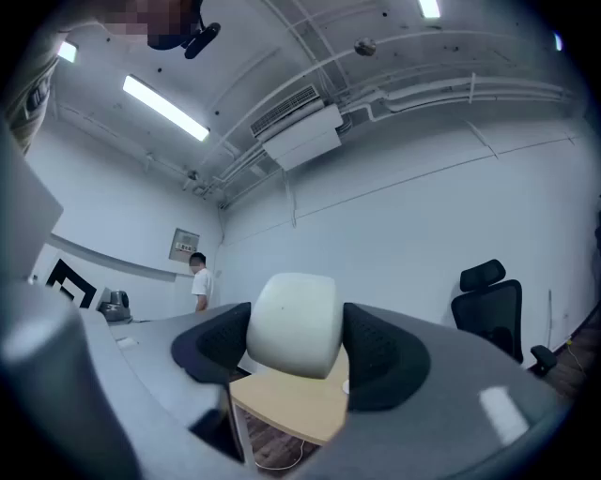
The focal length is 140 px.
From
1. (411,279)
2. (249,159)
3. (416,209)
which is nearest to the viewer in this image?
(411,279)

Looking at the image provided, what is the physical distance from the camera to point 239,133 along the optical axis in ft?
5.097

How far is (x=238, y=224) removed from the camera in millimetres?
2352

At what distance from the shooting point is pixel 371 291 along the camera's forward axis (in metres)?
1.023

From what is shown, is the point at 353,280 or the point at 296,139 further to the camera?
the point at 296,139

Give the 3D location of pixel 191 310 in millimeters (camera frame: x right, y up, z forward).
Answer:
(-1675, -1132, 1723)

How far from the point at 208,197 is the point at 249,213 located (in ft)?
3.195

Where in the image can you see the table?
(291, 405)

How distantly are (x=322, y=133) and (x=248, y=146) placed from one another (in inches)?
42.75

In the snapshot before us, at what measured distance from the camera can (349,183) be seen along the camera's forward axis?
144.7cm

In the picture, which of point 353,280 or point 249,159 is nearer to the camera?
point 353,280

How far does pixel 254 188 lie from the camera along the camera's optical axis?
2427mm

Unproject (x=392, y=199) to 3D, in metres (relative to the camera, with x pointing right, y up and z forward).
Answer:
(0.842, 0.350, 1.147)

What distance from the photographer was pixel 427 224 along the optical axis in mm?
921

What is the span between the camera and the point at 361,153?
1486 mm

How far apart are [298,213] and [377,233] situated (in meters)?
0.923

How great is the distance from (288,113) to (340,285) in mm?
1726

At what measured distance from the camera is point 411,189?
106.3cm
